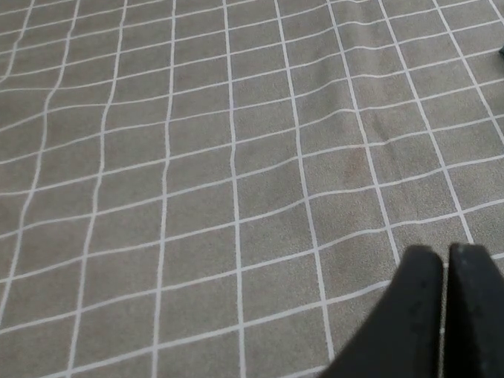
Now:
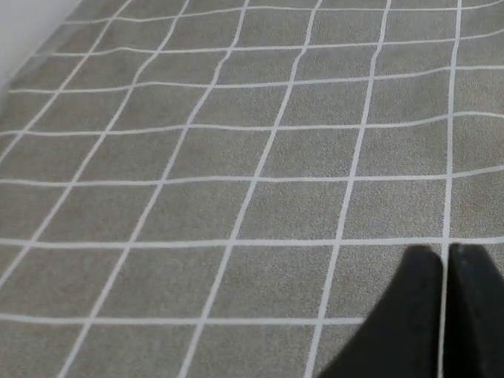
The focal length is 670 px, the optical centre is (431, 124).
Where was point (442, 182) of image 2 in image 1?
[311, 255]
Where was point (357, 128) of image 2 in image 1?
[233, 225]
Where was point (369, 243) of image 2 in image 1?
[266, 320]
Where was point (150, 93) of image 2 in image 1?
[40, 232]
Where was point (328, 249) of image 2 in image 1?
[235, 333]
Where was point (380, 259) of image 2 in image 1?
[278, 330]
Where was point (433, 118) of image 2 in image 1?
[293, 203]
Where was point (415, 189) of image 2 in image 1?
[291, 266]
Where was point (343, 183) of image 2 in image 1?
[233, 276]
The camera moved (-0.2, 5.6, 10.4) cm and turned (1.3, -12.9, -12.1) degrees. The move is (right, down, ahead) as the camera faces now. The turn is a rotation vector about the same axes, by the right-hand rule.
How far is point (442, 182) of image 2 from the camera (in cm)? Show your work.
Match in image 1: (311, 255)
Lens distortion: small
With the camera's turn undone = (311, 255) rotated by (-1.3, 12.9, 12.1) degrees = (436, 256)
Parallax in y = 256 - 182 = 74 px
Pixels from centre = 256 - 124 = 132 px
Depth = (focal length · move down - pixels from centre · move ahead) / parallax = (670 · 5.6 - 132 · 10.4) / 74 = (3752 - 1372.8) / 74 = 2379.2 / 74 = 32.2 cm
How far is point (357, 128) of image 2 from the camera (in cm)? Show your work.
Match in image 1: (233, 225)
Lens distortion: small
With the camera's turn undone = (233, 225) rotated by (-1.3, 12.9, 12.1) degrees = (370, 209)
Parallax in y = 209 - 128 = 81 px
Pixels from centre = 209 - 124 = 85 px
Depth = (focal length · move down - pixels from centre · move ahead) / parallax = (670 · 5.6 - 85 · 10.4) / 81 = (3752 - 884) / 81 = 2868 / 81 = 35.4 cm
